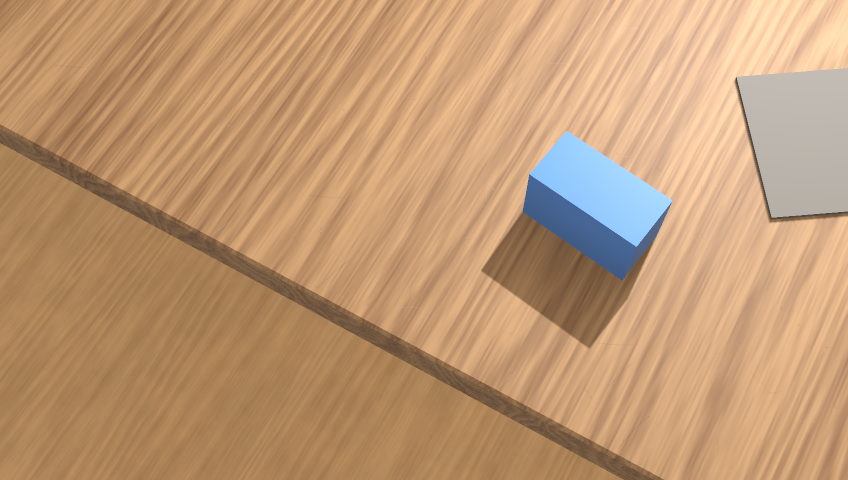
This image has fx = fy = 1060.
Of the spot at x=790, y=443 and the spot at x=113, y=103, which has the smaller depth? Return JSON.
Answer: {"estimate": "spot at x=790, y=443"}
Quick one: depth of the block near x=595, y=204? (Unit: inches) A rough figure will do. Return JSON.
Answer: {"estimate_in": 21}
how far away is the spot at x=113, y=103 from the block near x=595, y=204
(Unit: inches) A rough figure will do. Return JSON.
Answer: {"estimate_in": 11}
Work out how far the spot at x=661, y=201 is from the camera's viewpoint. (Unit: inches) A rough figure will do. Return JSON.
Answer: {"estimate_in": 21}
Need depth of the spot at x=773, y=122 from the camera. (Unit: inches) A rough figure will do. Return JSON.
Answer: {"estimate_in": 23}
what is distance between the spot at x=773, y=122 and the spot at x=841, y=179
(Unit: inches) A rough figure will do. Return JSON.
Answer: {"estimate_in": 2}
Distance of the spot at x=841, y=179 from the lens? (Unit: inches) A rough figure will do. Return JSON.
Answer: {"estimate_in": 23}
